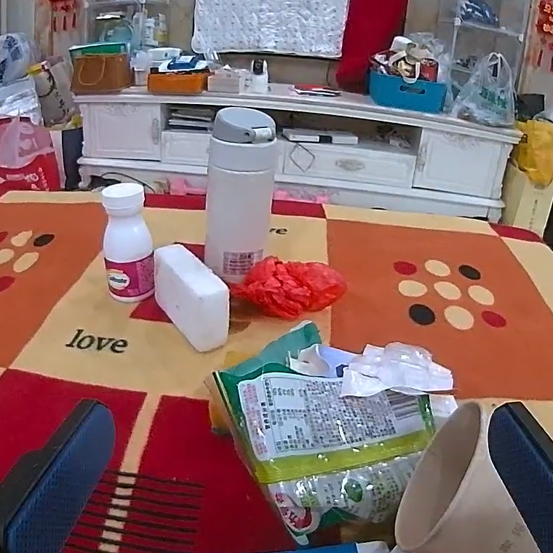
In the photo, compared with the green-and-white snack bag at column 337, row 435, is the white block at column 192, row 297 down or up?
(A) down
(B) up
(B) up
To get to the crumpled red plastic bag at column 290, row 286, must the white block at column 192, row 297 move right or left in the picture?
(A) left
(B) right
(B) right
Given a 3 inches finger opening, is the crumpled red plastic bag at column 290, row 286 too wide?
(A) Yes
(B) No
(B) No
So to get the crumpled red plastic bag at column 290, row 286 to the green-and-white snack bag at column 337, row 435, are we moving it closer to the camera or farther from the camera?
(A) closer
(B) farther
(A) closer
Work out the camera-relative left/right, up/down and forward/back move that takes the white block at column 192, row 297 to the spot where the white flask at column 239, row 199 is.
(A) left 1 inch, down 3 inches and forward 2 inches
(B) right 1 inch, down 3 inches and forward 2 inches
(C) left 1 inch, up 3 inches and forward 2 inches
(D) right 1 inch, up 3 inches and forward 2 inches
(D) right 1 inch, up 3 inches and forward 2 inches
As seen in the frame, should the white block at column 192, row 297 be carried up or down to reach the brown paper cup?
(A) up
(B) down
(B) down
To bring the brown paper cup to the crumpled red plastic bag at column 290, row 286, is the motion to the right or to the left in the image?
(A) left
(B) right
(A) left
Please say which way the pink label must be moved horizontally for it to be centred in this photo.
(A) right
(B) left
(A) right
